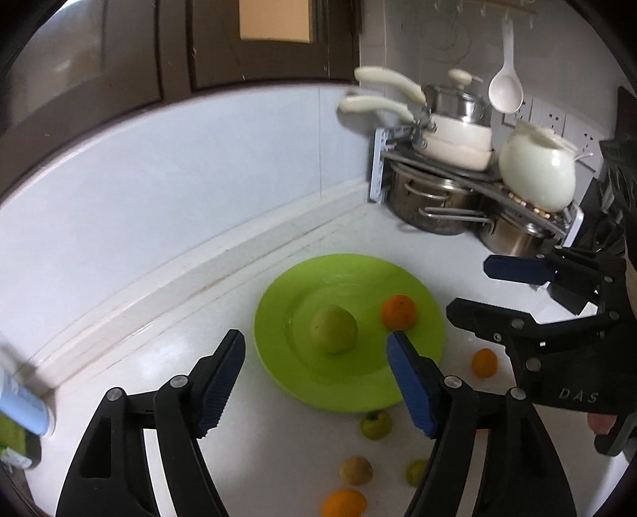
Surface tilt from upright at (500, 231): 4 degrees
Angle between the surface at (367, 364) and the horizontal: 3 degrees
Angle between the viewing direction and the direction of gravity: 50 degrees
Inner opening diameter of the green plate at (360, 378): 0.20 metres
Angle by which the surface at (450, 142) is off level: 74 degrees
